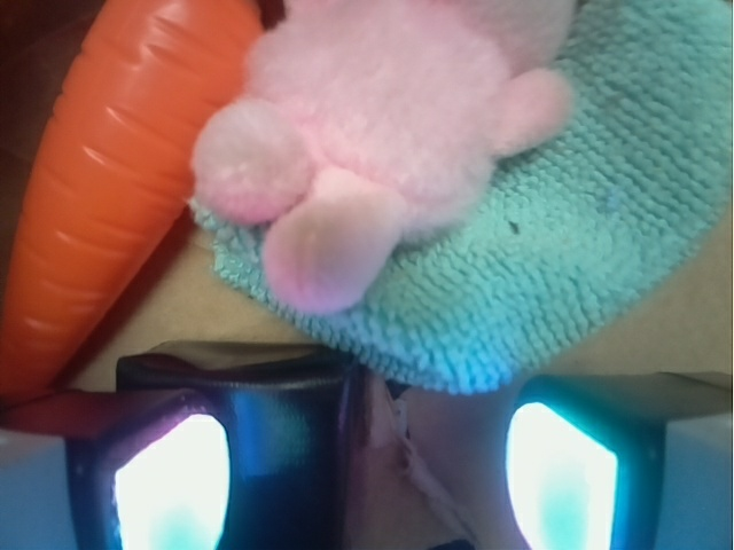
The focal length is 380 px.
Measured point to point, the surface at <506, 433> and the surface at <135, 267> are 4 inches apart.
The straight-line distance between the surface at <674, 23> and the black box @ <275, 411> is 4 inches.
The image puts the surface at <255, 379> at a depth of 3 inches.
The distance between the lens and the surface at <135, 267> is 3 inches.
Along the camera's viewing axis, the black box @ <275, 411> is 3 inches out.
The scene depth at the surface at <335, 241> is 2 inches.
